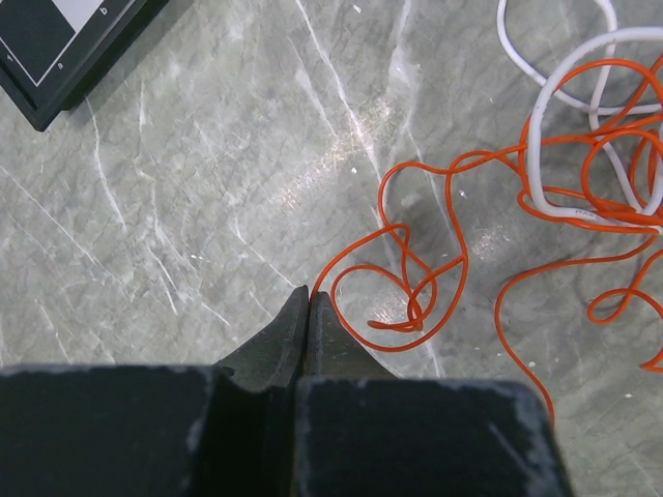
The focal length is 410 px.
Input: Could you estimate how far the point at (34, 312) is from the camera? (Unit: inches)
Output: 10.5in
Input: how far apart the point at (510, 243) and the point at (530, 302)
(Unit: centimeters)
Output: 3.0cm
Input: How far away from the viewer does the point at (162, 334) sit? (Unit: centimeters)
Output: 24.5cm
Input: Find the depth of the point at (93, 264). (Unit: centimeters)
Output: 24.3cm
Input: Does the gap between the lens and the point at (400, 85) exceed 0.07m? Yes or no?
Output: yes
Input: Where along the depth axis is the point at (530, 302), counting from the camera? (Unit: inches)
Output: 7.3in
